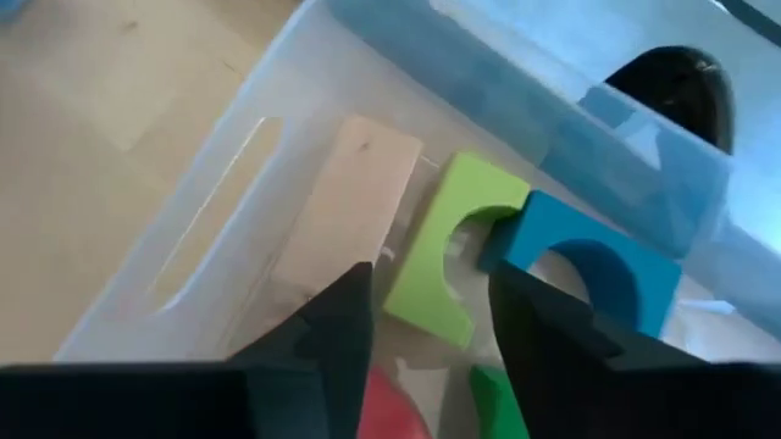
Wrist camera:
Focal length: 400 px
| measured fingertip distance to the blue block @ (586, 261) | 77 mm |
| TCP to the light green block @ (426, 256) along tool axis | 18 mm |
